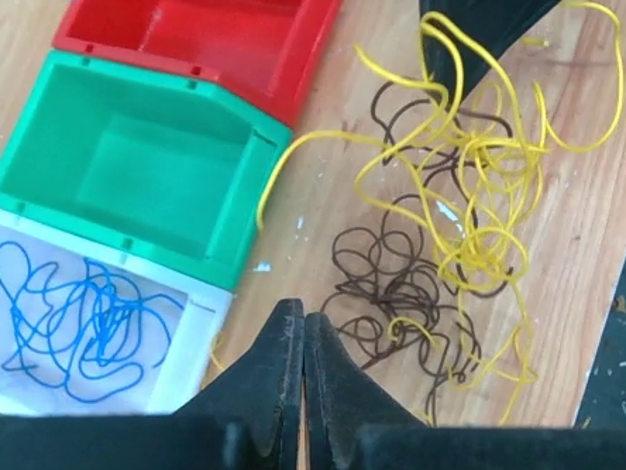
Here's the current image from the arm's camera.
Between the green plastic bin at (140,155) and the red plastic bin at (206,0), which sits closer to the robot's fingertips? The green plastic bin.
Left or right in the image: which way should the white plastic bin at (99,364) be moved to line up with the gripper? Right.
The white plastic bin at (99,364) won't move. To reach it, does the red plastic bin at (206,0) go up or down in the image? Down.
